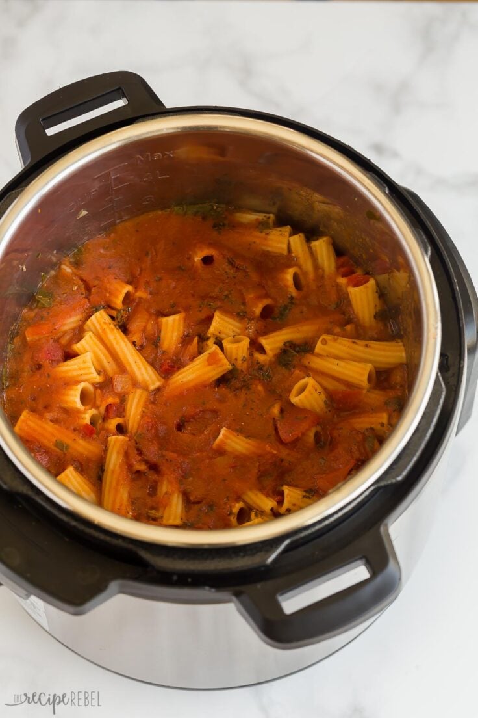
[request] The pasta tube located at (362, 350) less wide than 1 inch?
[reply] yes
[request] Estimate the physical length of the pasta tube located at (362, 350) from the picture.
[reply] ~2.1 inches
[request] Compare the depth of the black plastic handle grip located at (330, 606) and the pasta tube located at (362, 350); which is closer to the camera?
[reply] the black plastic handle grip
